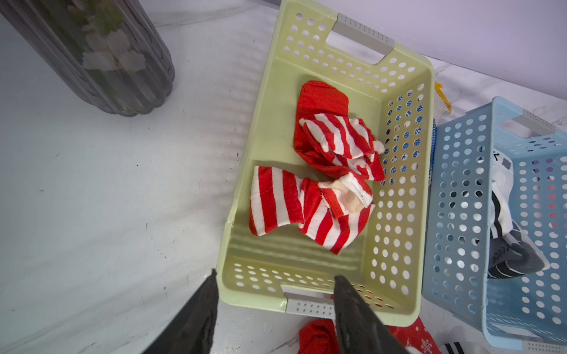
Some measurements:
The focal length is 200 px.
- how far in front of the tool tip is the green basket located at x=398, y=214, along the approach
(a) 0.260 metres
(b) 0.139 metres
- b
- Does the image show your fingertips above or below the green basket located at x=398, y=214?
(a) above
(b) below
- b
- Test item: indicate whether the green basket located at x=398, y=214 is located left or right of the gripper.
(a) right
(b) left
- a
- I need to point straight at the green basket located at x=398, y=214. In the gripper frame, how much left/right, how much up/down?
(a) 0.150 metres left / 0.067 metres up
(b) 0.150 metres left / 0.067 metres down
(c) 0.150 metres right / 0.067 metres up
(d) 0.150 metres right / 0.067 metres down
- d
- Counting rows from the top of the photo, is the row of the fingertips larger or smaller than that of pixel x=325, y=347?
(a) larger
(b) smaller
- b
